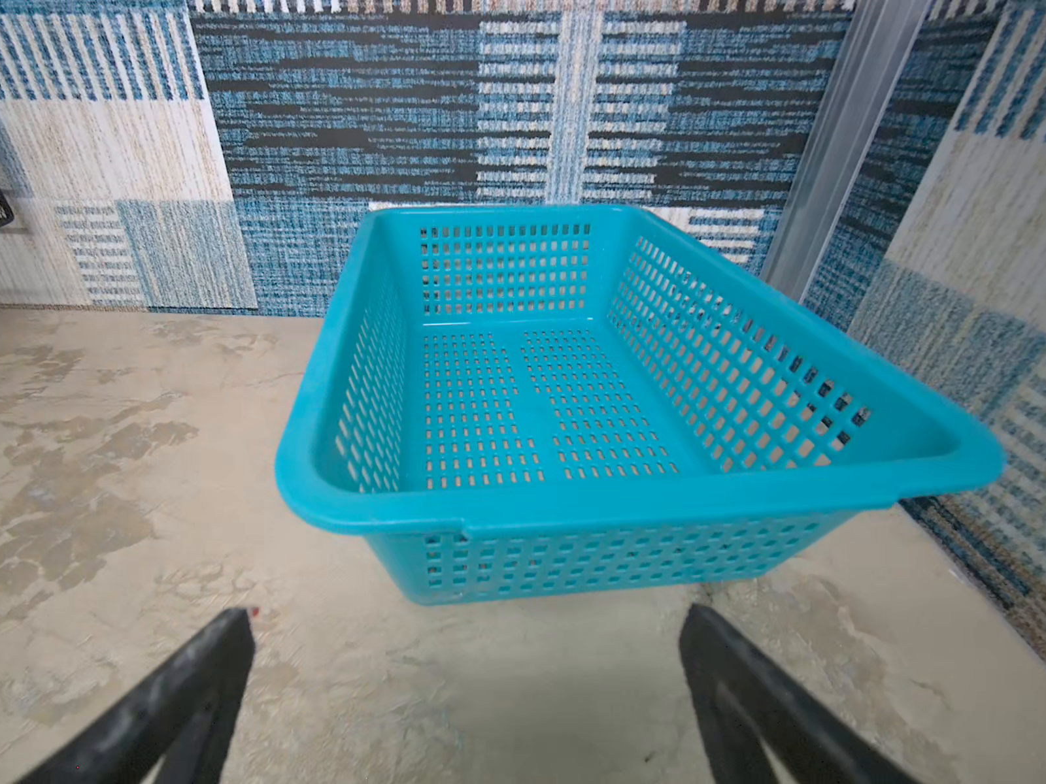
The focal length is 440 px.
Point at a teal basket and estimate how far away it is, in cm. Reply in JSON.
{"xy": [593, 505], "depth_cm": 13.4}
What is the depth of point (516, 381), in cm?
37.2
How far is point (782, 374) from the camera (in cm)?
24.0
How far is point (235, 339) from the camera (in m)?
0.437
